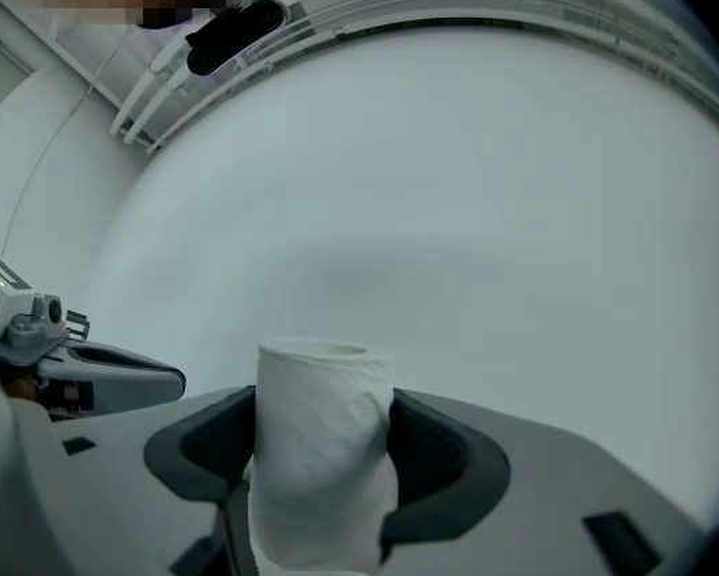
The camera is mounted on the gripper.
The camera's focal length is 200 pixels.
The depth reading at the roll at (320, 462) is 74 mm.
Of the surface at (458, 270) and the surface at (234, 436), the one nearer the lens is the surface at (234, 436).
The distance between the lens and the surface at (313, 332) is 175 mm.
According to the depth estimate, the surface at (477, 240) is 169 mm from the camera.
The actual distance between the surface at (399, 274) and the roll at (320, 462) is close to 144 mm.
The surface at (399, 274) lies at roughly 176 mm from the camera.
